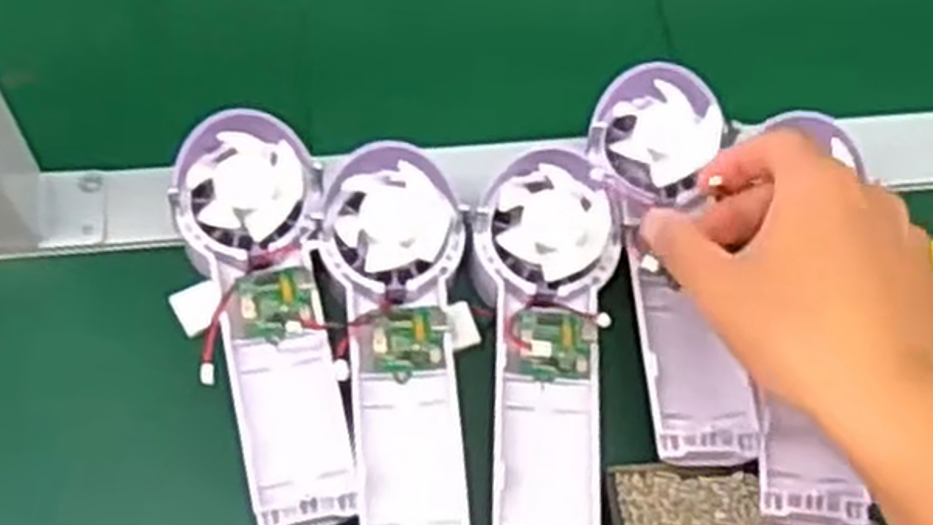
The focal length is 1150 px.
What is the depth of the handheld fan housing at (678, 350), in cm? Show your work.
Opposite edges: (648, 61), (696, 466)
Physical size ~ 17.4 cm
Size in pixels = sqrt((696 - 648)**2 + (466 - 61)**2) = 408 px
Distance from the camera = focal length * physical size / size in pixels = 1150 * 17.4 / 408 = 49.0 cm
